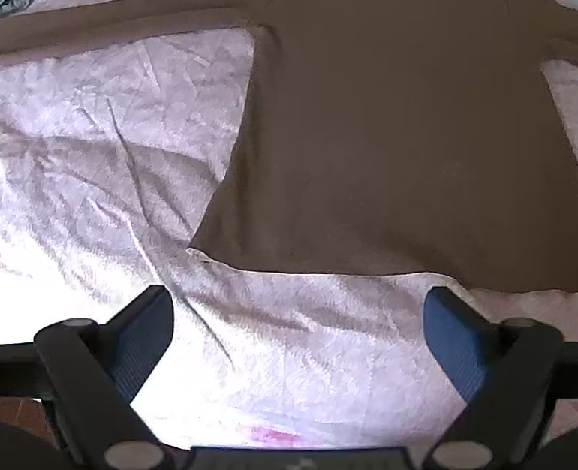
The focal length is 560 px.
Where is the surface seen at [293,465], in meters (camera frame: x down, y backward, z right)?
(0.028, -0.064, 0.000)

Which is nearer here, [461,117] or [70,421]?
[70,421]

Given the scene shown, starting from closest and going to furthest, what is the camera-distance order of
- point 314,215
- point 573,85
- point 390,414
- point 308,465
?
point 308,465, point 390,414, point 314,215, point 573,85

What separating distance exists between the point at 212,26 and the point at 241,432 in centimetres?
44.7

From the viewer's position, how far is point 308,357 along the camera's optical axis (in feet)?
1.426

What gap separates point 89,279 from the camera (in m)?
0.455

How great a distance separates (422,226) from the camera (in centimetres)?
49.0

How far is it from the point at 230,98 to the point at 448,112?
226 millimetres

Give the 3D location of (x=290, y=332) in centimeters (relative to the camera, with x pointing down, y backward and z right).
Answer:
(7.7, -44.0, 0.1)

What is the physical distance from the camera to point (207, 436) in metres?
0.451

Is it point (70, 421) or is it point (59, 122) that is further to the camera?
point (59, 122)

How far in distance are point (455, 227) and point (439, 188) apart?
0.141 feet

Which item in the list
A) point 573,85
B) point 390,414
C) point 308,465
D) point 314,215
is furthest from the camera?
point 573,85

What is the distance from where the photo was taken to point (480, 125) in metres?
0.539

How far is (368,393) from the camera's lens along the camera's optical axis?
16.90 inches

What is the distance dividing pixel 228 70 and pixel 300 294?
0.272 meters

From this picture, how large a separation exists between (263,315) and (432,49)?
0.363 m

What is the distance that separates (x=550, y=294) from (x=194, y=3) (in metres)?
0.522

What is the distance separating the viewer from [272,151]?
0.531m

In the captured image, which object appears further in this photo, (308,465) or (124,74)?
(124,74)

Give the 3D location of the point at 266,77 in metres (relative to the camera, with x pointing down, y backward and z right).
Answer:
(-0.166, -0.582, -0.025)

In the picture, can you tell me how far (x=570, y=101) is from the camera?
22.08 inches

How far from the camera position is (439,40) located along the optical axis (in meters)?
0.608
